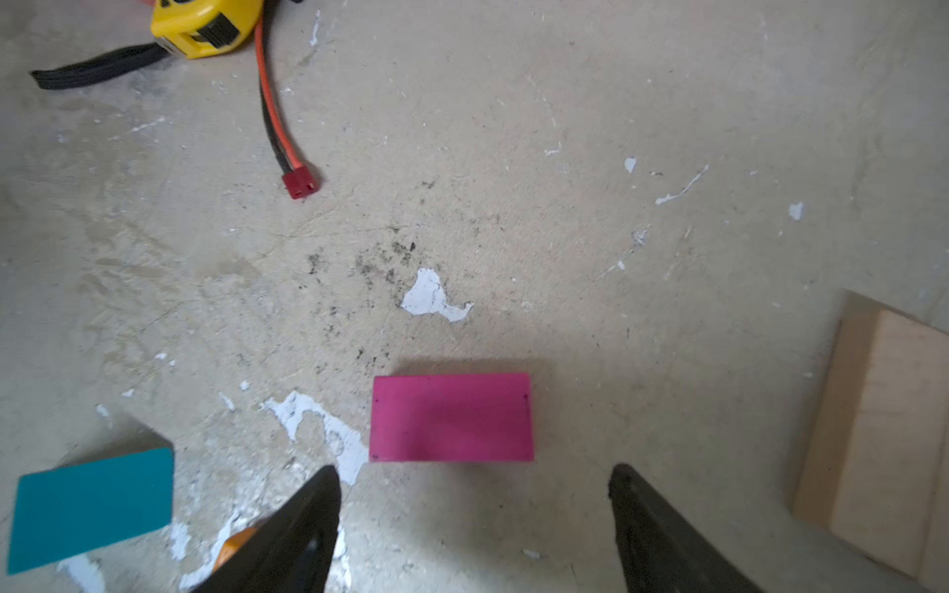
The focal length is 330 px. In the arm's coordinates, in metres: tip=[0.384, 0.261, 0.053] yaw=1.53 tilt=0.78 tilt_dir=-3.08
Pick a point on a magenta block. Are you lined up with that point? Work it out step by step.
Magenta block: pixel (451, 418)
Going straight down, the gripper lands at: (477, 469)
Offset right in the picture ≈ -0.010 m
Offset up in the picture ≈ 0.016 m
Picture right, in the arm's axes = (cos(yaw), sin(yaw)) = (cos(1.53), sin(1.53)) = (0.041, 0.999)
Picture up, in the arm's axes = (-sin(yaw), cos(yaw)) = (-0.999, 0.041)
Move = offset right × picture right + offset up × picture up = -0.010 × (0.041, 0.999) + 0.016 × (-0.999, 0.041) = (-0.016, -0.009) m
New position = tip + move = (0.384, 0.261) + (-0.016, -0.009) = (0.368, 0.252) m
Length of the move = √((-0.016)² + (-0.009)²) = 0.018 m
Lined up (within 0.02 m)? 0.018 < 0.02, so yes
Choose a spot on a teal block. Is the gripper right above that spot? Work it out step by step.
Teal block: pixel (89, 505)
Going straight down, the gripper lands at: (477, 469)
Offset right in the picture ≈ -0.147 m
Offset up in the picture ≈ -0.014 m
Picture right, in the arm's axes = (cos(yaw), sin(yaw)) = (cos(1.53), sin(1.53)) = (0.041, 0.999)
Picture up, in the arm's axes = (-sin(yaw), cos(yaw)) = (-0.999, 0.041)
Move = offset right × picture right + offset up × picture up = -0.147 × (0.041, 0.999) + (-0.014) × (-0.999, 0.041) = (0.008, -0.147) m
New position = tip + move = (0.384, 0.261) + (0.008, -0.147) = (0.392, 0.114) m
Length of the move = √(0.008² + (-0.147)²) = 0.147 m
Lined up (within 0.02 m)? 0.147 ≥ 0.02, so no
